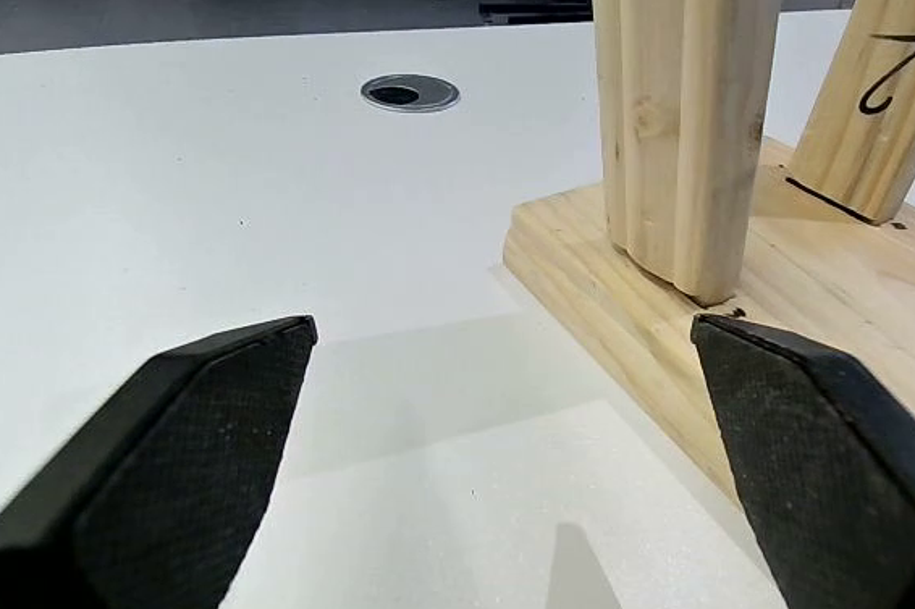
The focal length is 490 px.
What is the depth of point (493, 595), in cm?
11.5
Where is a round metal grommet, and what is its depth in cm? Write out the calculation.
Location: (392, 92)
Endpoints: (362, 93), (458, 93)
Span in pixels = 458 - 362 = 96 px
Real span ≈ 5.9 cm
Distance = focal length * real span / span in pixels = 490 * 5.9 / 96 = 30.1 cm
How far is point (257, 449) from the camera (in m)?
0.079
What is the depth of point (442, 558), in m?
0.120
